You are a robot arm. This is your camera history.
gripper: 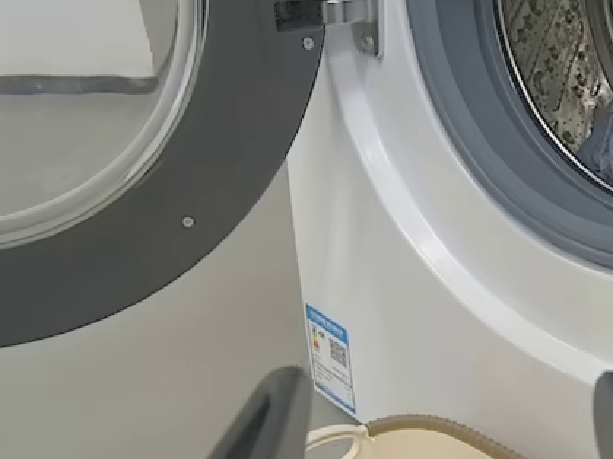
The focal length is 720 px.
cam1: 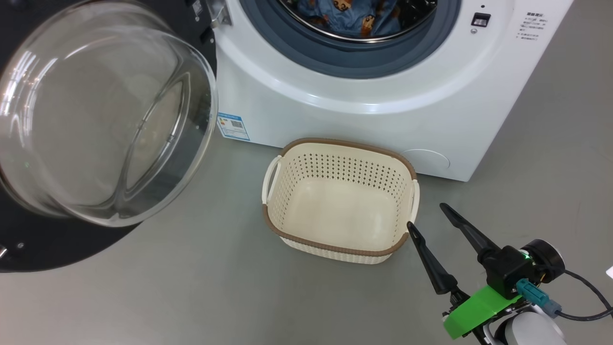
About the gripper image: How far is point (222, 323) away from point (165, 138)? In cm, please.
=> About 45 cm
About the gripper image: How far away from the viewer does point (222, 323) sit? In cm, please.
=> About 88 cm
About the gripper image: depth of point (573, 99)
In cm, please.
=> About 63 cm
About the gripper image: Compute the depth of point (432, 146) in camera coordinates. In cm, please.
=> About 49 cm
